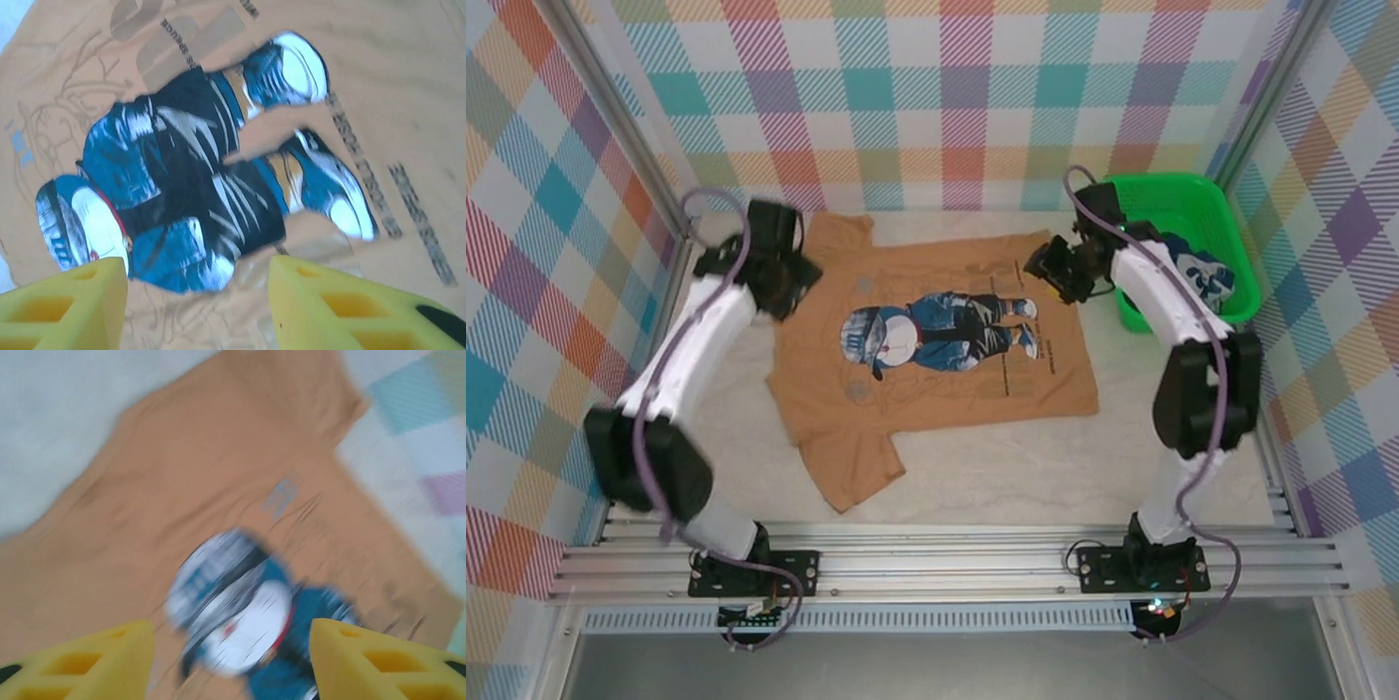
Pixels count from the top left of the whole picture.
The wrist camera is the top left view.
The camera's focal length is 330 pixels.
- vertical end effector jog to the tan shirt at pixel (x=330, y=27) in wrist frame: Up: 5 cm.
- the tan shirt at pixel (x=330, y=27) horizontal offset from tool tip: Right: 8 cm.
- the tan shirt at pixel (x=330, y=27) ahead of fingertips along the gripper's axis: 14 cm.
